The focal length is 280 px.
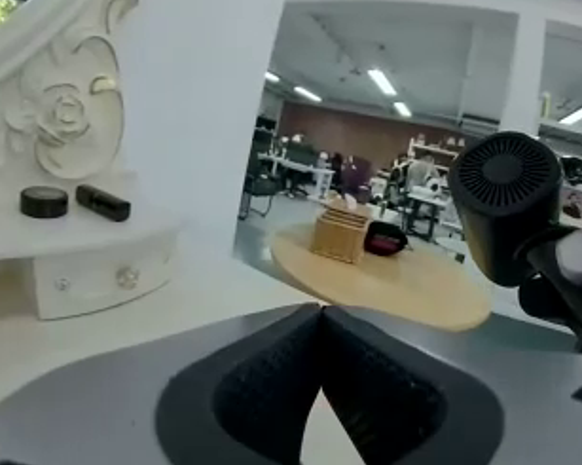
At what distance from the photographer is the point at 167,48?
37.4cm

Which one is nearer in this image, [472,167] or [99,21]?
[472,167]

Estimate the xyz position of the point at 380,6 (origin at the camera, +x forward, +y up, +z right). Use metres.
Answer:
(2.079, 2.112, 0.833)

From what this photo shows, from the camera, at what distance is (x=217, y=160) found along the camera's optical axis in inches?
22.62

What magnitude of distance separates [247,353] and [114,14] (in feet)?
1.314

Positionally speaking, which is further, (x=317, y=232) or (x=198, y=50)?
(x=317, y=232)

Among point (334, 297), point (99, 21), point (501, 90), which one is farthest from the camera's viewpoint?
point (501, 90)

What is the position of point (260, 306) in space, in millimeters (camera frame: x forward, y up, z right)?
(388, -99, -40)

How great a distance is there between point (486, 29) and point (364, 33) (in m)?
1.538

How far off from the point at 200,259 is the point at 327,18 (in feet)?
11.950

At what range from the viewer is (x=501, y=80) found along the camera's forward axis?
9.136 ft

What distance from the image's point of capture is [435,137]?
159.95 inches

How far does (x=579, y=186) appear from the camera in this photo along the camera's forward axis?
1.511 metres

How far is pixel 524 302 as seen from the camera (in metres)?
0.154

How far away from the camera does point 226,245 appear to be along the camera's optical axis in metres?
0.709

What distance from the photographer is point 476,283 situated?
68.7cm

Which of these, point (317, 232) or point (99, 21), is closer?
point (99, 21)

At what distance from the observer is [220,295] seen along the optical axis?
1.286 feet

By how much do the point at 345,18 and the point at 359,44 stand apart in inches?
22.37

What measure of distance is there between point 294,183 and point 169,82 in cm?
436.7

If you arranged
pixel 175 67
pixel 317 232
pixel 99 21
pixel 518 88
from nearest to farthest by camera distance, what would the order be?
pixel 99 21
pixel 175 67
pixel 317 232
pixel 518 88

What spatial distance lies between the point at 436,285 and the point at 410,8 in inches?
103.57

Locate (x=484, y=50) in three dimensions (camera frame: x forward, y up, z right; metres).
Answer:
(2.351, 1.958, 2.186)
